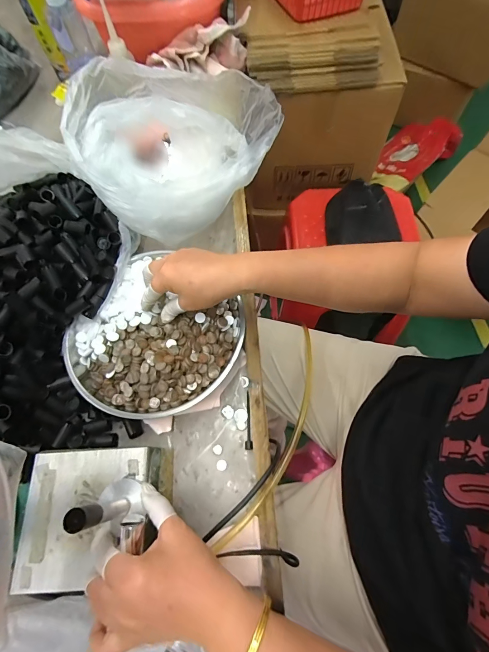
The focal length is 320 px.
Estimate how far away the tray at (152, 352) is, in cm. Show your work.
Edges: (235, 297), (123, 417)
Physical size ≈ 21.4 cm
Apparent size = √((235 - 123)² + (417 - 297)²) = 164 px
Depth = focal length × physical size / apparent size = 320 × 21.4 / 164 = 41.8 cm
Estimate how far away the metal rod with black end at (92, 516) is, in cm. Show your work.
Edges: (62, 525), (128, 500)
Physical size ≈ 6.1 cm
Apparent size = √((128 - 62)² + (525 - 500)²) = 71 px
Depth = focal length × physical size / apparent size = 320 × 6.1 / 71 = 27.5 cm
